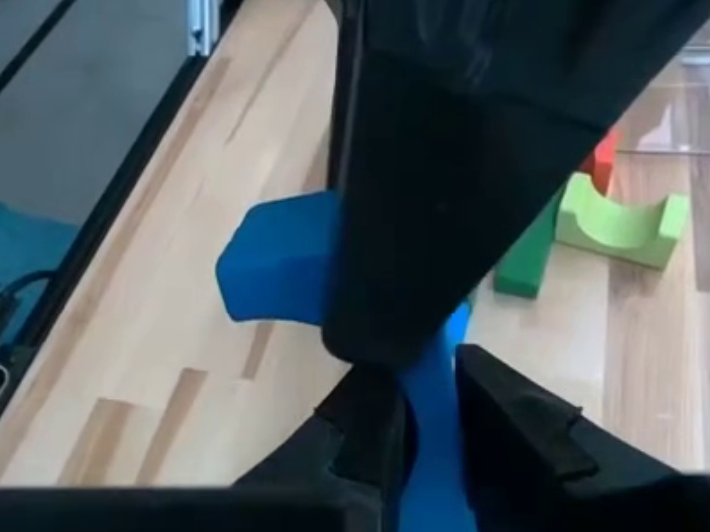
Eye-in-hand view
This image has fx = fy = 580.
| the point at (463, 188)–the light green arch located at (621, 219) distance (m) | 0.285 |
| the light green arch located at (621, 219) depth estimate (m) | 0.313 |
| the point at (597, 176) depth (m) | 0.325 |
| the point at (2, 58) z distance from camera (m) | 2.029 |
| lens-to-point at (303, 231) distance (m) | 0.080 |
| camera proximity the point at (463, 188) vs the point at (208, 260) | point at (463, 188) |
| direct distance the point at (477, 145)–the point at (303, 231) (m) | 0.029 |
